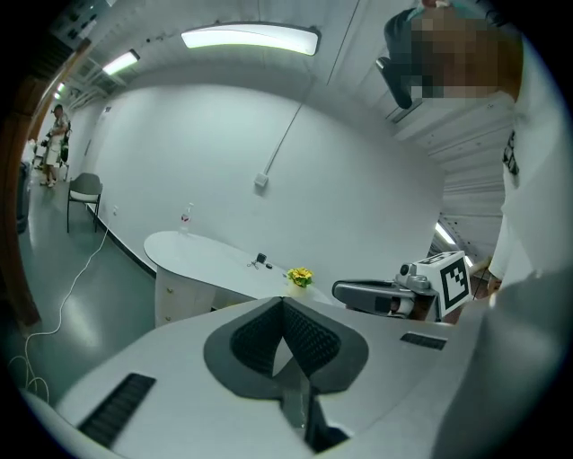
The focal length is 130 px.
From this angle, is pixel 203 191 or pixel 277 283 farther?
pixel 203 191

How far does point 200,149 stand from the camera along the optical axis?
3.247 ft

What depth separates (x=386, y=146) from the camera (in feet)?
3.361

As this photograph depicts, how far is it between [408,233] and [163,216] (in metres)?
2.429

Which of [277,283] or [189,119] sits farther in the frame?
[189,119]

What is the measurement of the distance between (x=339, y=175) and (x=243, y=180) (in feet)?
2.592

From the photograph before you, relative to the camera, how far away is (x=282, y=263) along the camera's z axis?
1.095 meters

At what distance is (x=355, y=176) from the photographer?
3.424ft

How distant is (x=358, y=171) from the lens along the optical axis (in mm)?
1040

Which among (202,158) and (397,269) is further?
(397,269)

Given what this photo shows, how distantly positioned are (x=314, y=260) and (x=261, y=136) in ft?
3.729

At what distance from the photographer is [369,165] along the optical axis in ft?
3.405

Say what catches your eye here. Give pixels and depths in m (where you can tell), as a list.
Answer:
- table (207,255): 0.732 m
- chair (83,190)

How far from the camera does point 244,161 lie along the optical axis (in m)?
1.013

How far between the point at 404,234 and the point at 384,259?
33.1cm

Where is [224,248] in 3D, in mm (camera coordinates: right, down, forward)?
(-467, 142, 955)

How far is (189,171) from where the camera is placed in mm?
1005

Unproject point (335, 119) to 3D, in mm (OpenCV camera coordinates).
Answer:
(448, -1010, 994)
